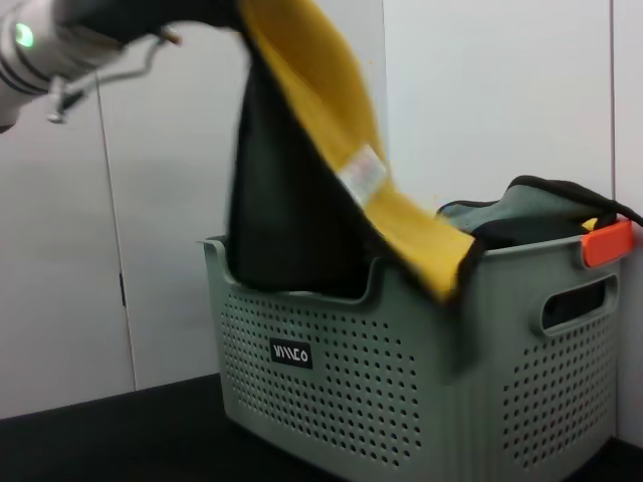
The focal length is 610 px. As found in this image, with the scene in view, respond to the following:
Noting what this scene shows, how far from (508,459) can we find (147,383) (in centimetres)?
49.9

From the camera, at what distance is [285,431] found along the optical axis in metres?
0.543

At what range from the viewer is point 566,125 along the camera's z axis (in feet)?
2.011

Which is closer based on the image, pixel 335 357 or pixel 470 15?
pixel 335 357

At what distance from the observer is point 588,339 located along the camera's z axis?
47.7 centimetres

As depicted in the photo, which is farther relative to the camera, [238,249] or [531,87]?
[531,87]

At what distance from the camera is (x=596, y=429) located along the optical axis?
50.9cm

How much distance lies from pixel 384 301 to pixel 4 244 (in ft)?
1.570

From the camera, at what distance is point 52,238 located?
27.92 inches

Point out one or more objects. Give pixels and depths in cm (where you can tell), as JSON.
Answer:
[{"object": "towel", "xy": [323, 121]}, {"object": "storage box", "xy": [403, 372], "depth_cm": 43.1}]

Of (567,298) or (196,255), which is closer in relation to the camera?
(567,298)

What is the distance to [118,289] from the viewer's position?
2.457 ft

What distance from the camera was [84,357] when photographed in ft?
2.423

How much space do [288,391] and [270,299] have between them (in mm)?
81

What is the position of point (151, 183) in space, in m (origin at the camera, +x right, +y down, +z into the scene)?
(-0.219, -0.074, 0.754)

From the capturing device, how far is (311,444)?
517 mm

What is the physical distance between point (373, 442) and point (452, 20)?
0.530 meters

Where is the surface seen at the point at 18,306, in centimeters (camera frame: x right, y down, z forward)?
(-35.3, 7.2, 69.9)
